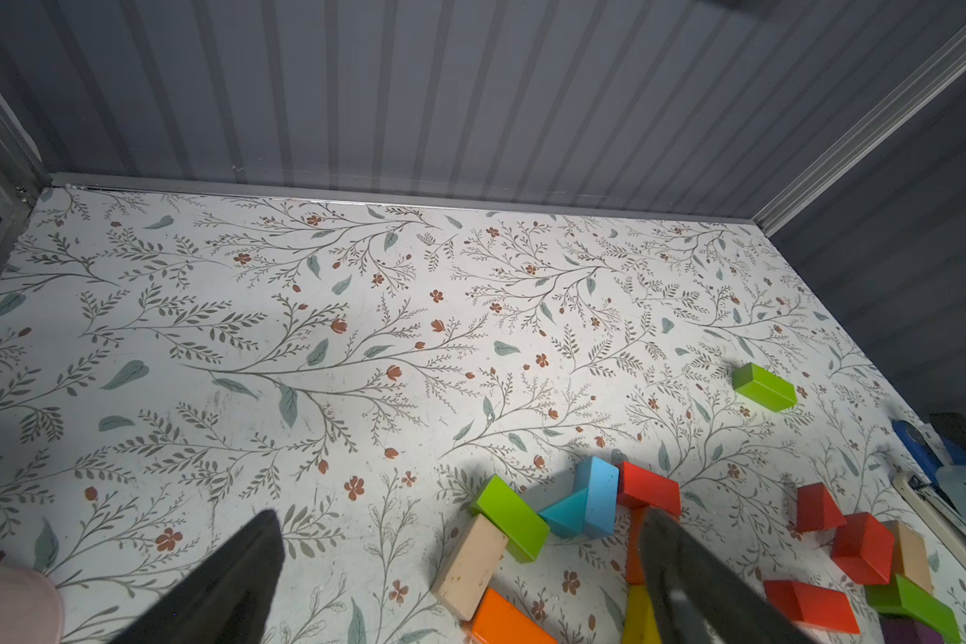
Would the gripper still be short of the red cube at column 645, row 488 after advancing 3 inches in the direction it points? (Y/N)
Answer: Y.
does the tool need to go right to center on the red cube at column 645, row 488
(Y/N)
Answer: Y.
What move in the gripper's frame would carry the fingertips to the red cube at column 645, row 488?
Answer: Right by 6.8 inches, down by 7.7 inches and forward by 6.8 inches.
